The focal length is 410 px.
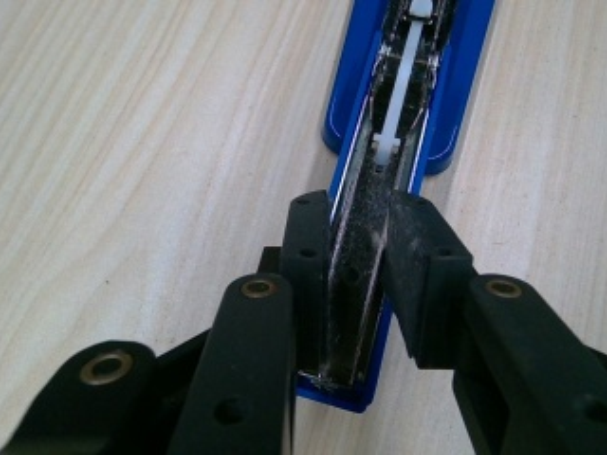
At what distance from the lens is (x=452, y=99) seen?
0.480 feet

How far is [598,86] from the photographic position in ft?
0.517

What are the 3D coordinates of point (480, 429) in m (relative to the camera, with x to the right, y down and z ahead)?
(0.030, 0.034, 0.067)

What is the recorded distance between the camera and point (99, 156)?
0.534 feet

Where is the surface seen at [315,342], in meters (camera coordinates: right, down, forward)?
(0.003, 0.023, 0.081)

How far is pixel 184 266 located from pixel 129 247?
0.022 meters

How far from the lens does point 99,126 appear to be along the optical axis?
0.548ft

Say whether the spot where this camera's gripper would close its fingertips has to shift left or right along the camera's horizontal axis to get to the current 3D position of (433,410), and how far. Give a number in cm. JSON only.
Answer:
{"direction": "right", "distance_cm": 2.4}

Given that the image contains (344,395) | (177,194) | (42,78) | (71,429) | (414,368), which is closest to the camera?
(71,429)

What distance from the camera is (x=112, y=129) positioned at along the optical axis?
166 millimetres

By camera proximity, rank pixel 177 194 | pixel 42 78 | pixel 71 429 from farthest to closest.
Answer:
pixel 42 78, pixel 177 194, pixel 71 429

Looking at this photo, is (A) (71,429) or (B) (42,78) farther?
(B) (42,78)

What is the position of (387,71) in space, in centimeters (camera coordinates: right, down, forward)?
(2.7, -5.0, 12.9)

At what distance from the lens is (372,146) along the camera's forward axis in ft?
0.354

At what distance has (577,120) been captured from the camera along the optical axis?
15.4 centimetres

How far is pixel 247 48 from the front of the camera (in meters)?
0.174

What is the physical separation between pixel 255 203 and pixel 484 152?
0.088 metres

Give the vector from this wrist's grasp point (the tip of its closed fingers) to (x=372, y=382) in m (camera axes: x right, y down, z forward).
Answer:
(-0.001, 0.034, -0.016)

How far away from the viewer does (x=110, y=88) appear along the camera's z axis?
0.172 m

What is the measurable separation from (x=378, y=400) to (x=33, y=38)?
7.93 inches

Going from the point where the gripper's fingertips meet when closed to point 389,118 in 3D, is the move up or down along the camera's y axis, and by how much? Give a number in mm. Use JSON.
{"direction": "up", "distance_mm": 31}

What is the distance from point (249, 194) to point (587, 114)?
0.135m

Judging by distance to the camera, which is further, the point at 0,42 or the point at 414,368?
the point at 0,42

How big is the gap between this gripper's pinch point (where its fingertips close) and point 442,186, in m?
0.054

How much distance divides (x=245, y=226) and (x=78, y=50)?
10.9 centimetres

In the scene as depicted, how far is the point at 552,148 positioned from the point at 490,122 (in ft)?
0.084

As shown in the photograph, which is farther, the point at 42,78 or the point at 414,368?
the point at 42,78
